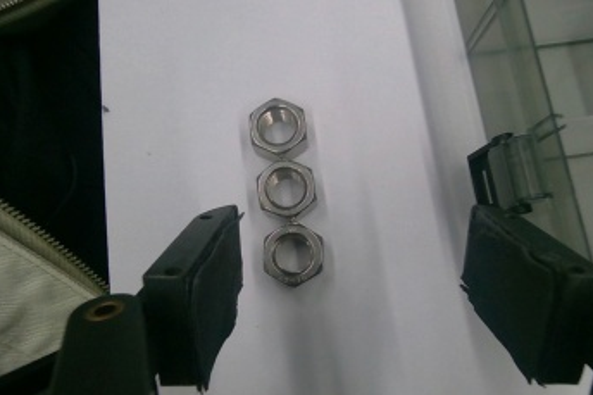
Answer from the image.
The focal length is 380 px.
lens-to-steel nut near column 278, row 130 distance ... 14.9 centimeters.
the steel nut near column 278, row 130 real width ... 2.0 centimeters.
